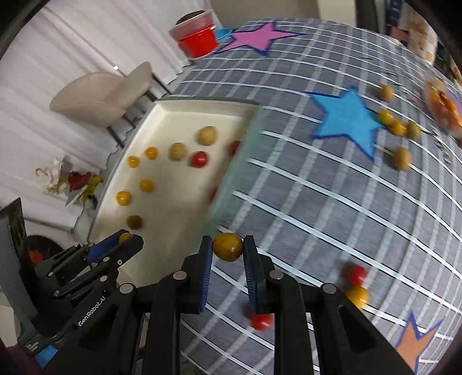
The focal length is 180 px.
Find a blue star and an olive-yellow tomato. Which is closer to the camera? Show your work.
Blue star: at (346, 118), depth ≈ 17.3 cm
Olive-yellow tomato: at (227, 247), depth ≈ 11.7 cm
Compare the depths: 11.7 < 17.3
Answer: olive-yellow tomato
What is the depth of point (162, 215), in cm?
22.6
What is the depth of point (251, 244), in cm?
11.0
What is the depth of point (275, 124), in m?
0.209
